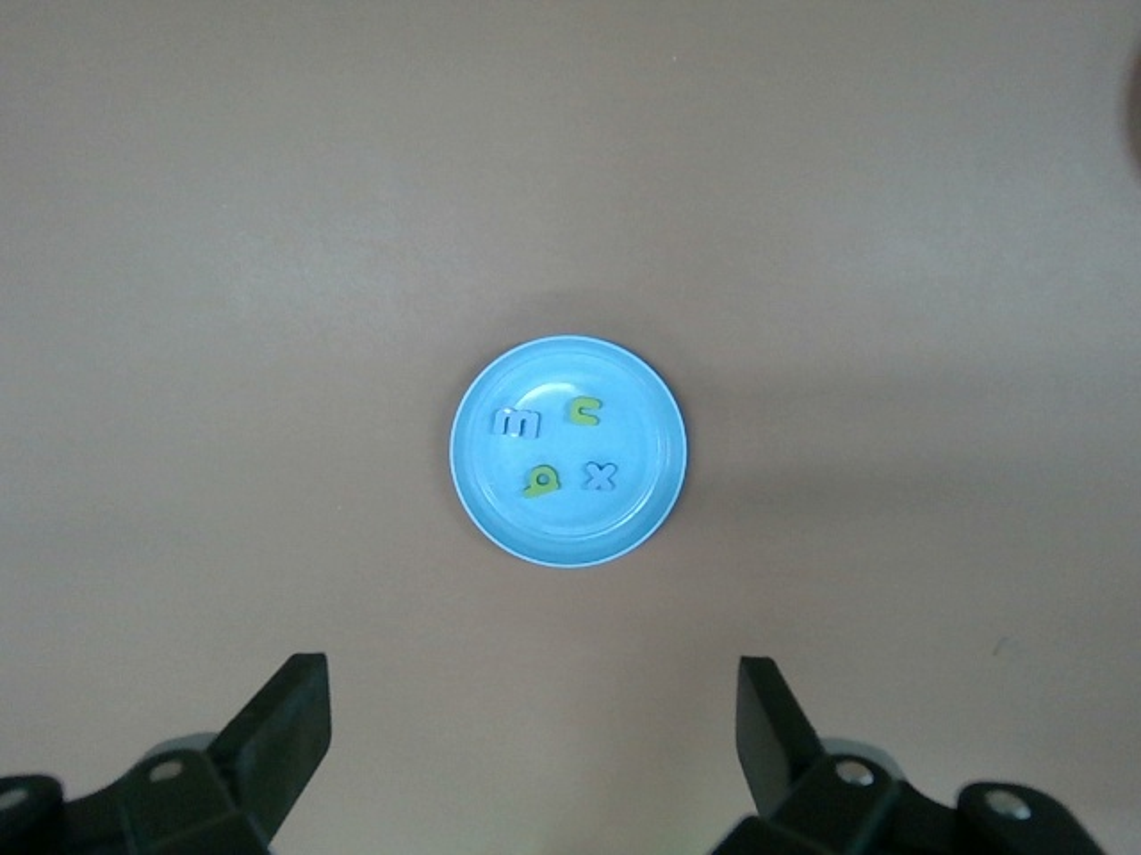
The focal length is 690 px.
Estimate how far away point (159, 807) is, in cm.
9.6
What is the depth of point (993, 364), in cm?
60.1
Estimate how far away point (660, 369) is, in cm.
59.9
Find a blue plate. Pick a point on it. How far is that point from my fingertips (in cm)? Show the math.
Where the fingertips would meet: at (532, 696), depth ≈ 16.4 cm
Blue plate: at (567, 431), depth ≈ 60.1 cm
Forward = object depth - fingertip depth = 60.1 - 16.4 = 43.7 cm
Right of the fingertips ≈ 0.3 cm
Down from the fingertips ≈ -6.5 cm
Total distance = √(forward² + right² + down²) = √(43.7² + 0.3² + (-6.5)²) = 44.2 cm
